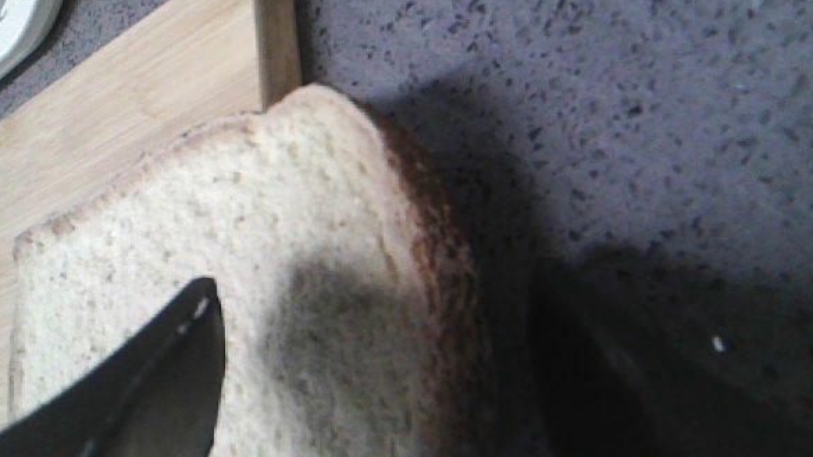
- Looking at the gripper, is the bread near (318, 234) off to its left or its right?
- Pretty sure it's left.
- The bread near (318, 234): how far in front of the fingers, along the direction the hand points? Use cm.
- 1.8 cm ahead.
